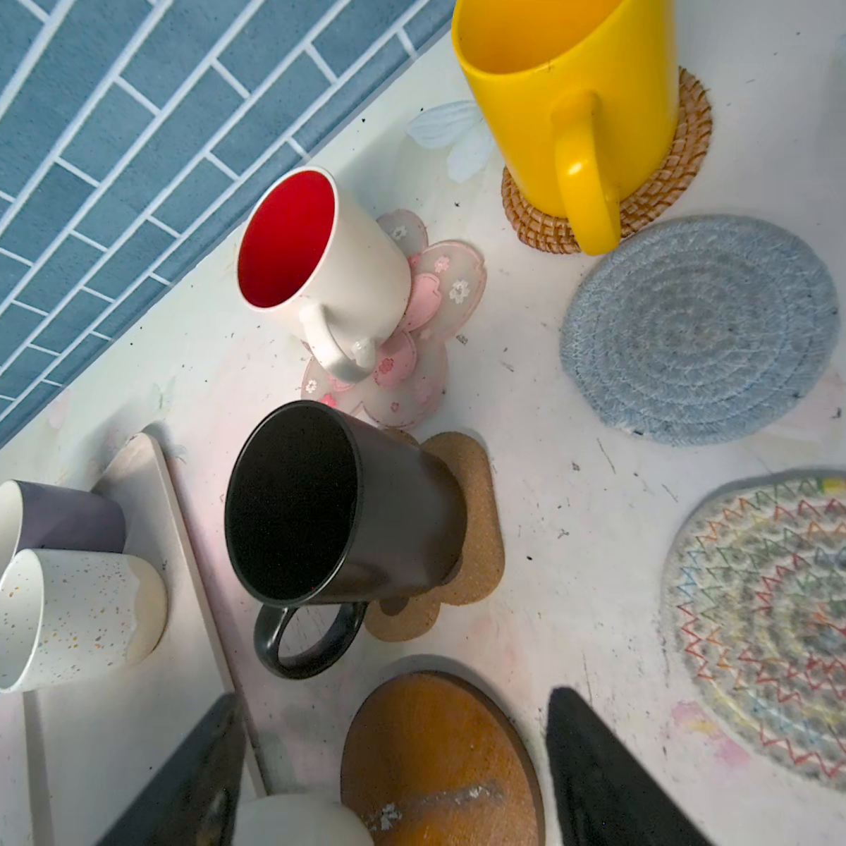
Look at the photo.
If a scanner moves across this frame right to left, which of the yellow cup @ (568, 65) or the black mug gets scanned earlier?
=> the yellow cup
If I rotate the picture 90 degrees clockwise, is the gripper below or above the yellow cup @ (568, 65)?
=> above
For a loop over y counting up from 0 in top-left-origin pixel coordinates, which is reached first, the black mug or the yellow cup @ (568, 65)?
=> the yellow cup
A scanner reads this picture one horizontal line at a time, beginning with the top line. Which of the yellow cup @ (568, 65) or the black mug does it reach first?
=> the yellow cup
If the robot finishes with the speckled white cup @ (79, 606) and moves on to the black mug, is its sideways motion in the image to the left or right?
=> right
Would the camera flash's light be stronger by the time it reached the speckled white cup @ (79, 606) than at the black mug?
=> no
